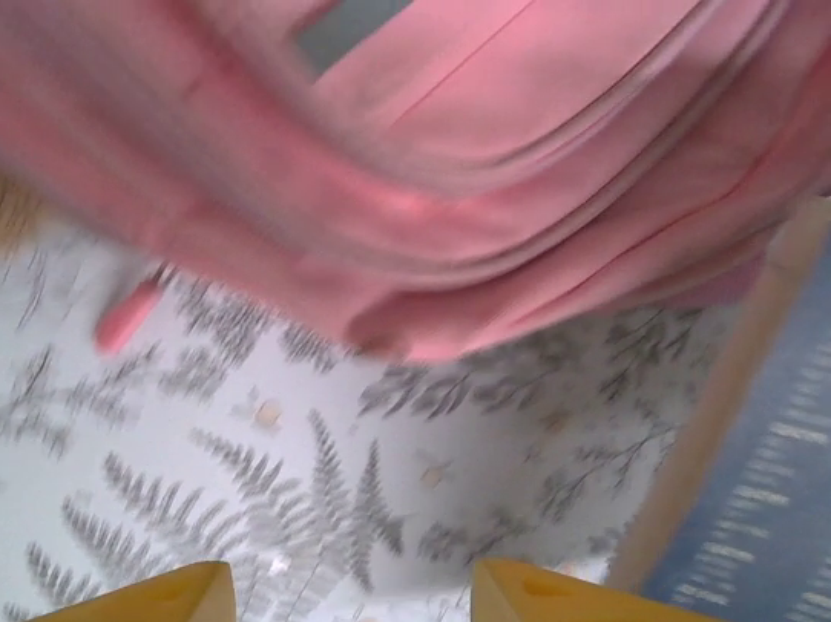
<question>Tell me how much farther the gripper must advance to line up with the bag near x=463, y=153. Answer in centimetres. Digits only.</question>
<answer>8.6</answer>
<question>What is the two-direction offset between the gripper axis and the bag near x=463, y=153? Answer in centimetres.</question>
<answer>right by 2.7, then up by 5.5</answer>
